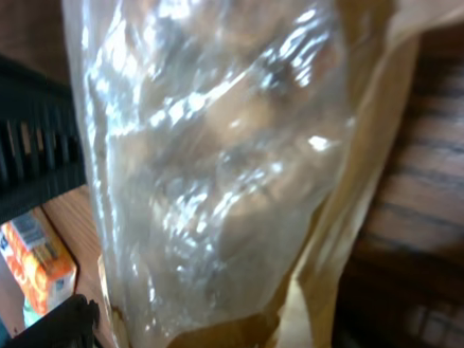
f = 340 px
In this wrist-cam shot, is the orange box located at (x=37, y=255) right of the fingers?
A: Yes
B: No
B
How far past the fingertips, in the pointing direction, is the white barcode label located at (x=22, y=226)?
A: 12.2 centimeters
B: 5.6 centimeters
A
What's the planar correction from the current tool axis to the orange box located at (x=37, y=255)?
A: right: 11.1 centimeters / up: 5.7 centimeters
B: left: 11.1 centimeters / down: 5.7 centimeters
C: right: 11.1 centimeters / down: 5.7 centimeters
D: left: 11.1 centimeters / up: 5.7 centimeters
B
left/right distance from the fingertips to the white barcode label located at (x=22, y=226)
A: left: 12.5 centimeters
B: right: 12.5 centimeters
A
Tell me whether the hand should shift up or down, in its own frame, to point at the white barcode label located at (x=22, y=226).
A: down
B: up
A
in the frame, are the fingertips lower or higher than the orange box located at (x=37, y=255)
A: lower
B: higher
A
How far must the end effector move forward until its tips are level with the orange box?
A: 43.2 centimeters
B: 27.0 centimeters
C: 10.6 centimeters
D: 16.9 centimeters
C
